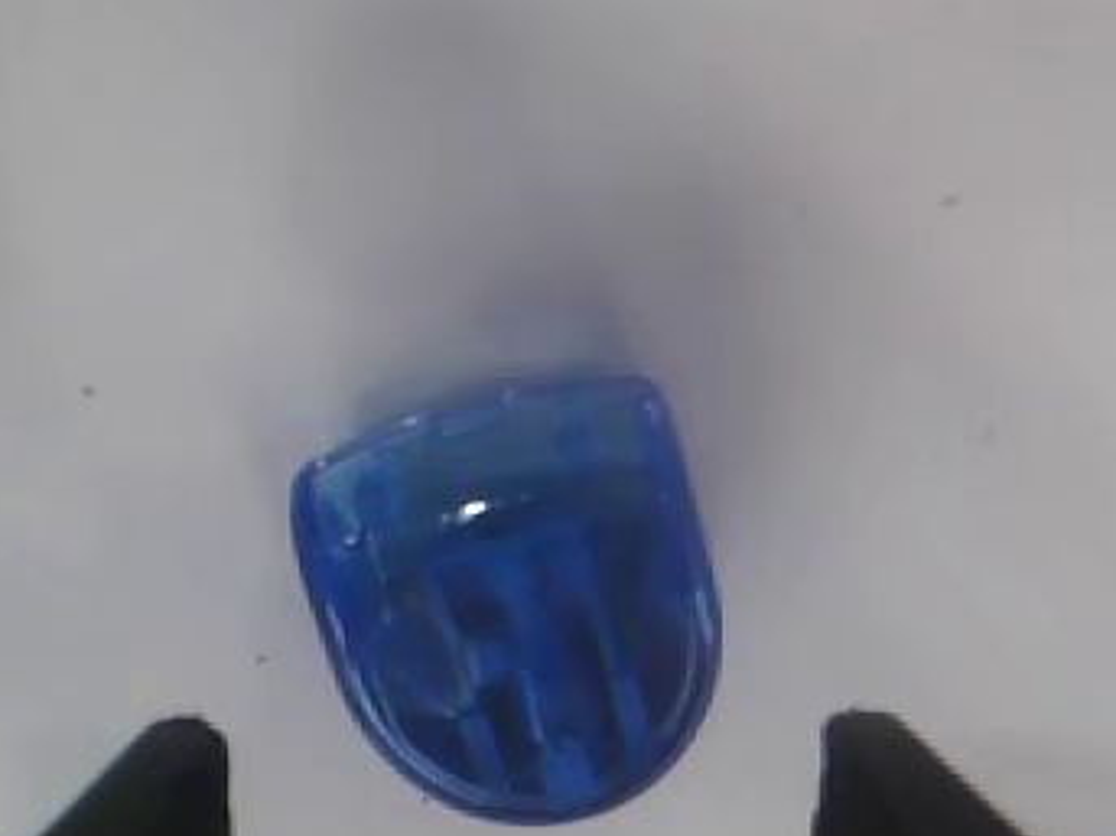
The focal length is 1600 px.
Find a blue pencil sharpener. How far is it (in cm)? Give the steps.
Pixel: (505, 567)
Opposite edges: (458, 397), (578, 816)
Size in the image = √((578 − 458)² + (816 − 397)²) = 436 px
Real size ≈ 4.1 cm
Depth = focal length × real size ÷ size in the image = 1600 × 4.1 ÷ 436 = 15.0 cm
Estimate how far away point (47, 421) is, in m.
0.154
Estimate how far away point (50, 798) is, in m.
0.169
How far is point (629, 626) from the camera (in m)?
0.144
